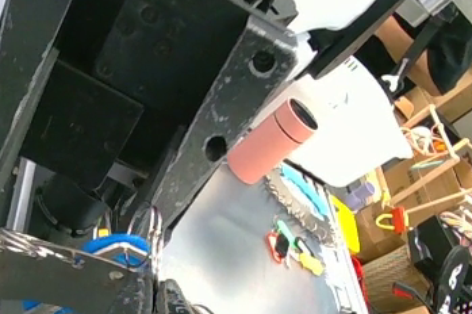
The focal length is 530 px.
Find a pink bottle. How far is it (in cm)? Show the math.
Pixel: (290, 126)
Edge pixels: (236, 175), (306, 110)
Span in pixels = √((306 − 236)² + (175 − 110)²) = 96 px
Physical span ≈ 14.2 cm
Distance = focal length × physical span / span in pixels = 530 × 14.2 / 96 = 78.4 cm
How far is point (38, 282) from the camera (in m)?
0.146
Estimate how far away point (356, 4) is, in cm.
45.2
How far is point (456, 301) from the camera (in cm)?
242.7
